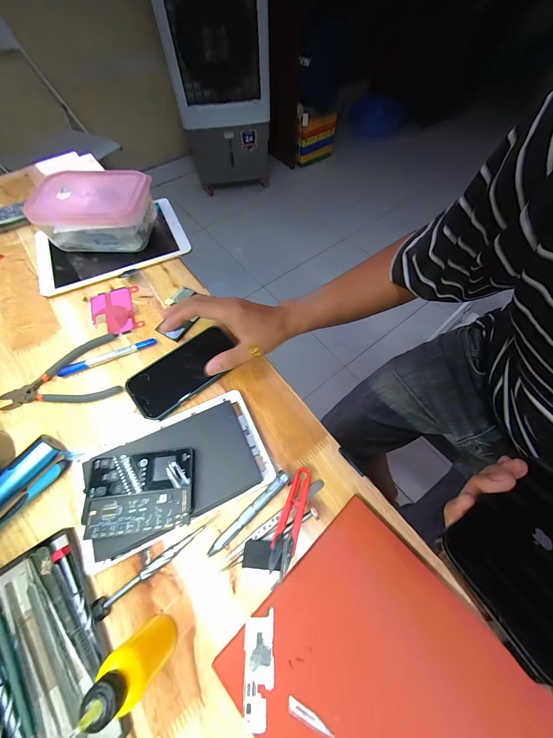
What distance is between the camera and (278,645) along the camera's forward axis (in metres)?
0.236

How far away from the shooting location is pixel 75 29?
3.046 feet

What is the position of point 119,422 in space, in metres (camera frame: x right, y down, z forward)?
(-0.196, 0.067, 0.333)

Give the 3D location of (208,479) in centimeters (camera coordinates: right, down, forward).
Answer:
(-7.3, 11.9, 28.7)

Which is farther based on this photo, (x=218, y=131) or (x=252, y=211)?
(x=252, y=211)

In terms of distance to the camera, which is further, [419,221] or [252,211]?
[419,221]

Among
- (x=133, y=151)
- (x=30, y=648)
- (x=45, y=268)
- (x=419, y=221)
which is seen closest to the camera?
(x=30, y=648)

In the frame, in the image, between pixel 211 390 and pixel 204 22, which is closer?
pixel 211 390

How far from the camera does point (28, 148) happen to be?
4.059 ft

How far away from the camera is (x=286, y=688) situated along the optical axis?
0.224m

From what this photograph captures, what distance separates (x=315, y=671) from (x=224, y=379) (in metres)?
0.297

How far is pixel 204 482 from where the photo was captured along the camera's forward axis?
285 mm

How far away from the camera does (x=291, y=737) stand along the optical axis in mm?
210

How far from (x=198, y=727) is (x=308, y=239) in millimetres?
1930

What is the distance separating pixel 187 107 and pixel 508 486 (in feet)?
5.374

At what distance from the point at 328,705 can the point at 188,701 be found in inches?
4.62

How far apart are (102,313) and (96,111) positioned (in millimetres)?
1381

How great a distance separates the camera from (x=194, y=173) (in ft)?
4.762

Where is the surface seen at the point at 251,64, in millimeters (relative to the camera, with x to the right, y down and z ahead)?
(-98, -1185, 1038)

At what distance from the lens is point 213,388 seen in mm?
356

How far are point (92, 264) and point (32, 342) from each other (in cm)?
15.9

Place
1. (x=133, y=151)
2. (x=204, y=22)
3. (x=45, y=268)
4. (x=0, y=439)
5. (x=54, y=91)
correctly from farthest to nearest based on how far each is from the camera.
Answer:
1. (x=133, y=151)
2. (x=54, y=91)
3. (x=204, y=22)
4. (x=45, y=268)
5. (x=0, y=439)

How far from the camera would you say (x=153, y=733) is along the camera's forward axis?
0.708 ft
